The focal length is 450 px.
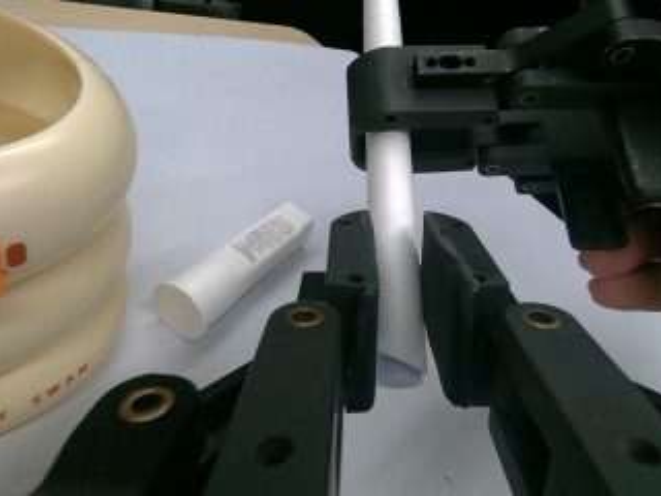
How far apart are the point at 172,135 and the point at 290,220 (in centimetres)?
10.9

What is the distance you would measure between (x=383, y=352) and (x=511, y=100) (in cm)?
7.7

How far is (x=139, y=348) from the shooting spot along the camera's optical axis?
0.598 ft

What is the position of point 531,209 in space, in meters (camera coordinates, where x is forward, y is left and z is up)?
(0.378, -0.176, 0.033)

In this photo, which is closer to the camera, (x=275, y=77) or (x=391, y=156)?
(x=391, y=156)

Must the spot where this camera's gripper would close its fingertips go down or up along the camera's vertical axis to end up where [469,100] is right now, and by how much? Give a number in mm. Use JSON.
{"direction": "up", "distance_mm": 47}

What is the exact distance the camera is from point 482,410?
0.694ft

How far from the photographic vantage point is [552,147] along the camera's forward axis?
139 millimetres

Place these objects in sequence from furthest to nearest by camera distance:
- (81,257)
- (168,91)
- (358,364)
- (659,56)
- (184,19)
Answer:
(184,19)
(168,91)
(81,257)
(659,56)
(358,364)

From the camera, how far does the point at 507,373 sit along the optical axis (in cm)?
7.1

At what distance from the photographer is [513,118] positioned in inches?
4.86

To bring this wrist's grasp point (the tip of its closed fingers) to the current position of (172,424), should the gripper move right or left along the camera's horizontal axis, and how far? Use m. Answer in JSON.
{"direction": "left", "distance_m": 0.038}

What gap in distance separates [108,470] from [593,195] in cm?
15.1

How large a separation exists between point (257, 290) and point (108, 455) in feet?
0.556

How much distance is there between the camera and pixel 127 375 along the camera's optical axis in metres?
0.173

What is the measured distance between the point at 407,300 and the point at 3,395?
0.381 ft

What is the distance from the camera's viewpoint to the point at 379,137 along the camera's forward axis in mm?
127

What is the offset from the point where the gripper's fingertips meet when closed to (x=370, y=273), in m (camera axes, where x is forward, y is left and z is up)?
(-0.036, 0.012, 0.003)

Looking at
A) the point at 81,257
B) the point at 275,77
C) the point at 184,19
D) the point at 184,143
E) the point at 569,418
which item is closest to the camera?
the point at 569,418

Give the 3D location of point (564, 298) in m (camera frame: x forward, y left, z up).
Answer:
(0.299, -0.163, -0.035)

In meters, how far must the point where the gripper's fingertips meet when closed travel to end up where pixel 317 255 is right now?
0.143

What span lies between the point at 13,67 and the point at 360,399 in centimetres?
14.9

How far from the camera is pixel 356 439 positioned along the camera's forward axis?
182 mm

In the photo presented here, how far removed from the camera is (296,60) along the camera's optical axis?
0.433 m

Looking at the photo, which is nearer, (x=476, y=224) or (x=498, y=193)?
(x=476, y=224)

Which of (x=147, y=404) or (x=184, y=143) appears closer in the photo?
(x=147, y=404)

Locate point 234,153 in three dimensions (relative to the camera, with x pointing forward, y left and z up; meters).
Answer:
(0.295, 0.061, 0.061)
